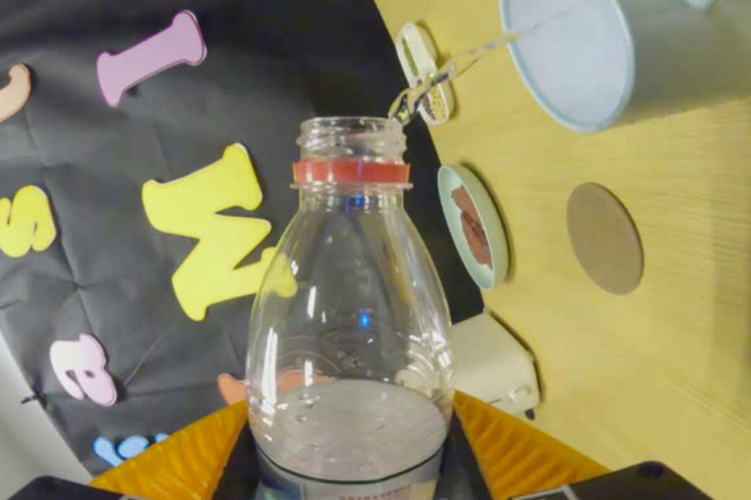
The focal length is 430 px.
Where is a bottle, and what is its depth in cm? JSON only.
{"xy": [351, 376], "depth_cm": 9.4}
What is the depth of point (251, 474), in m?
0.10
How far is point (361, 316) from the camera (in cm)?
9.6
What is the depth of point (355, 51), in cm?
79.7
